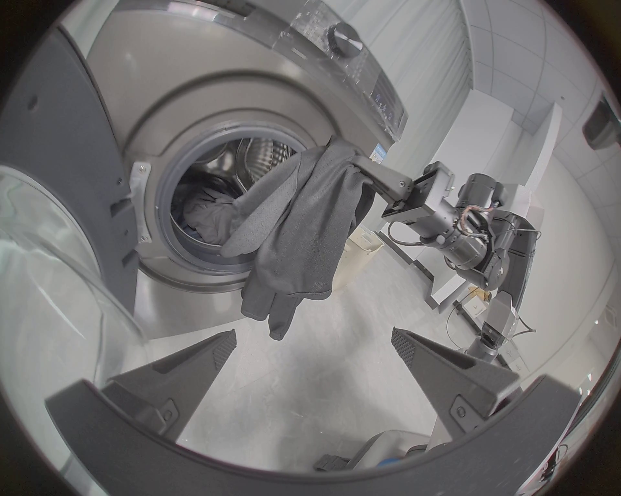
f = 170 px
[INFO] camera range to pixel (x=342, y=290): 1055 millimeters
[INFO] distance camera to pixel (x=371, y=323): 930 millimeters
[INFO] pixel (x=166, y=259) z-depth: 251 millimeters
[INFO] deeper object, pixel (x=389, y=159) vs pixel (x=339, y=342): pixel (x=389, y=159)
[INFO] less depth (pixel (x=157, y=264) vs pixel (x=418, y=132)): pixel (x=157, y=264)
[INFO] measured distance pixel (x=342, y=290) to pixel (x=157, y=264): 978 millimeters
